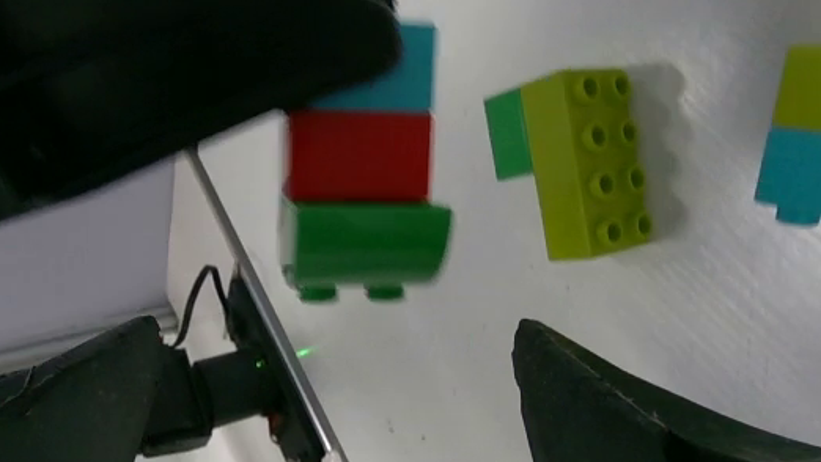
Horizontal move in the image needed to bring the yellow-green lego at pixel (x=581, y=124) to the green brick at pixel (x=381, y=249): left.
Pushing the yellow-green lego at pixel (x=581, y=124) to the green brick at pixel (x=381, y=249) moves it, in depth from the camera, closer
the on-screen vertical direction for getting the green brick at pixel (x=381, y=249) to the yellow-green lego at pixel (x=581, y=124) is up
